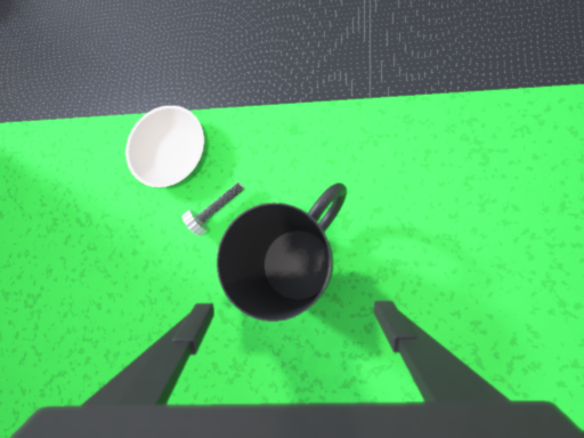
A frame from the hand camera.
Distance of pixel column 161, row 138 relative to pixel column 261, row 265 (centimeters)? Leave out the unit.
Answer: 19.3
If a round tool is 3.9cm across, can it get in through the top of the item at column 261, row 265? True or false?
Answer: true
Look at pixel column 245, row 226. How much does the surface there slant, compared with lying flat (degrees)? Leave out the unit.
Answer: 88
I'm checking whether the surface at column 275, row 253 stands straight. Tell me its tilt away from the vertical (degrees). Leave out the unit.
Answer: 89
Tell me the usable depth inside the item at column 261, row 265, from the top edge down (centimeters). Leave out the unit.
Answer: 9.7
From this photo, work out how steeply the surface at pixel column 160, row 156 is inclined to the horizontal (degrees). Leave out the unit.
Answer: 1
